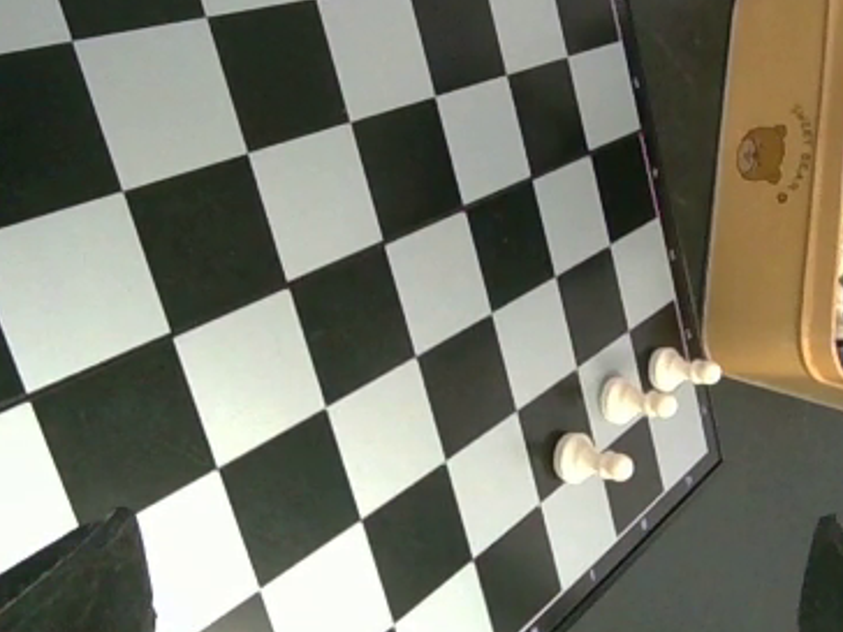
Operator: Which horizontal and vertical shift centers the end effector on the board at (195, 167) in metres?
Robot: 0.064 meters to the left and 0.003 meters up
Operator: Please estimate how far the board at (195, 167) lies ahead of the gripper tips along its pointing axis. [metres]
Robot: 0.117 meters
